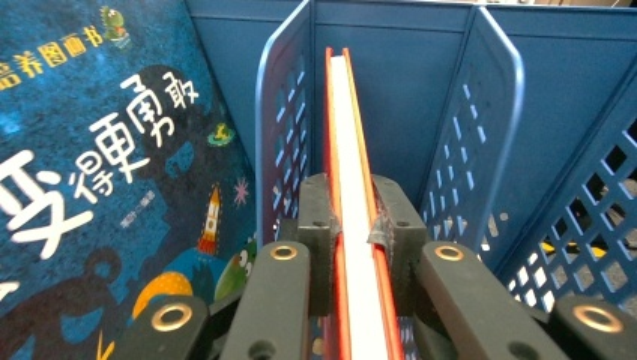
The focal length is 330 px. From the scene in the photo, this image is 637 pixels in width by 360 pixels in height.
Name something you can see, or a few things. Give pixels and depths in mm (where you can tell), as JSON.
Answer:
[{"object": "blue picture book", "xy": [113, 173], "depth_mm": 137}, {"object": "thin red book", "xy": [353, 150]}]

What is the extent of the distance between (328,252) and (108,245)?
108 millimetres

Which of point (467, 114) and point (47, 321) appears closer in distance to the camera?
point (47, 321)

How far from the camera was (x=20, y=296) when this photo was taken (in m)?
0.11

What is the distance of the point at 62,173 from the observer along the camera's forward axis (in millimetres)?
117

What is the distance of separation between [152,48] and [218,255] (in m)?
0.13

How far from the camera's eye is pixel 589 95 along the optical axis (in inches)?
6.69

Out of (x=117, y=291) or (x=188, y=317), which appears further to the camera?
(x=117, y=291)

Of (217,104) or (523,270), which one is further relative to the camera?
(523,270)

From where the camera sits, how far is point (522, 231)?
24.1 cm

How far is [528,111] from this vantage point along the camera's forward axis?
0.18 meters

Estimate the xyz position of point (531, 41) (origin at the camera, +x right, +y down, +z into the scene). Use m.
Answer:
(0.105, -0.068, 0.159)

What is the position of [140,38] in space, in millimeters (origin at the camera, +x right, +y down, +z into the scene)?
(-81, -65, 148)

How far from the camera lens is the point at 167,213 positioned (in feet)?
0.55

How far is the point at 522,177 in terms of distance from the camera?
21.2 cm

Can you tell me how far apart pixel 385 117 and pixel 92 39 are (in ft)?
0.49

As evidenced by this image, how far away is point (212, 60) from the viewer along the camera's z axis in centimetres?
19.6

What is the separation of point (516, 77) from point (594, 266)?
0.13 meters
